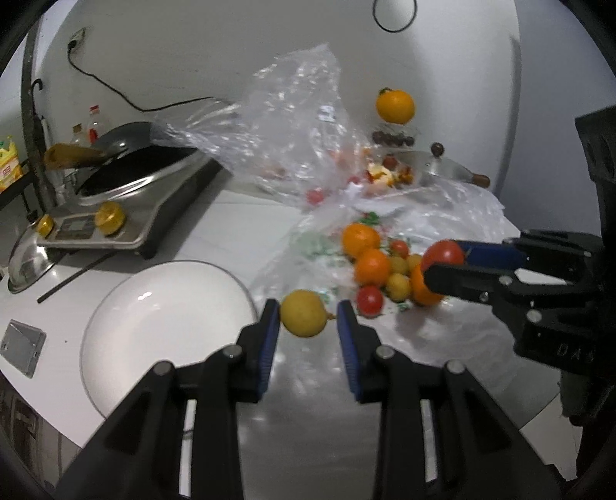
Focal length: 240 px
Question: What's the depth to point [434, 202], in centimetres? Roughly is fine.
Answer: 27

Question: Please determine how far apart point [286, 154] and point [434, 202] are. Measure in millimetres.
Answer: 225

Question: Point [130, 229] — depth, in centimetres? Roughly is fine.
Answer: 21

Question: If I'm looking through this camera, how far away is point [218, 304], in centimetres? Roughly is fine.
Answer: 20

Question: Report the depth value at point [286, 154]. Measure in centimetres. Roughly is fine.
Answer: 34

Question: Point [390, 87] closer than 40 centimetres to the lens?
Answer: no

